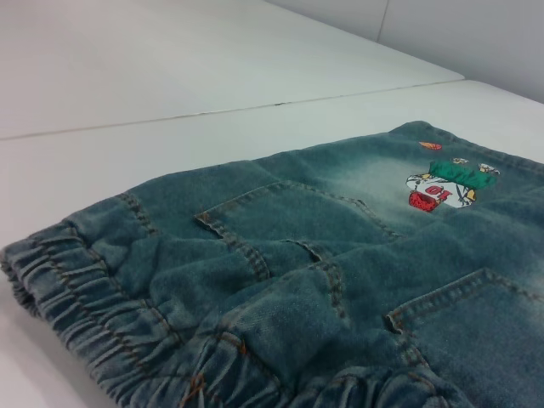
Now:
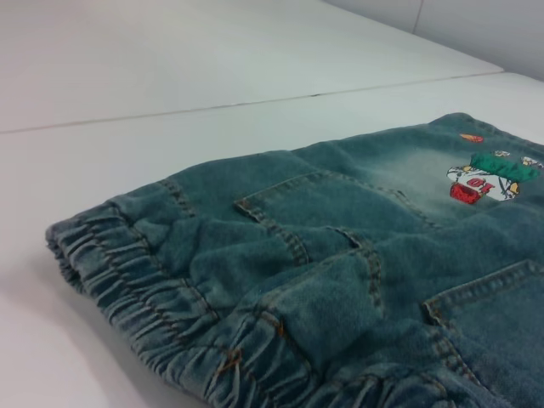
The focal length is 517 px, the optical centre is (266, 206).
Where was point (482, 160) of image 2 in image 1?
[440, 167]
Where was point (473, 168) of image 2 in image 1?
[432, 176]
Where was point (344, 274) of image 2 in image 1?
[306, 289]
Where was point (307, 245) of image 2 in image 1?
[267, 259]
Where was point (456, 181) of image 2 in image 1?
[415, 189]
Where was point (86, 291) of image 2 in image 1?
[40, 314]
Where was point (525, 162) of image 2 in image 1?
[482, 169]
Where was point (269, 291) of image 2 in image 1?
[229, 310]
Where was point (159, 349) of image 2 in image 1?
[120, 378]
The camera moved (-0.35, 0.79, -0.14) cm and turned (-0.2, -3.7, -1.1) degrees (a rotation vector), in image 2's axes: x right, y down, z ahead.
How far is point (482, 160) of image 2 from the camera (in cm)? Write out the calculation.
Match in image 1: (440, 167)
Lens distortion: small
Without the rotation = (440, 167) rotated by (0.2, 3.7, 1.1) degrees = (479, 168)
Parallax in y = 168 - 160 = 8 px, too small to triangulate
Estimated depth: about 51.4 cm
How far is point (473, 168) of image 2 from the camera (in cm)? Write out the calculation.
Match in image 1: (432, 176)
Lens distortion: small
Without the rotation = (432, 176) rotated by (0.2, 3.7, 1.1) degrees = (470, 177)
Parallax in y = 177 - 168 = 9 px, too small to triangulate
Estimated depth: about 49.2 cm
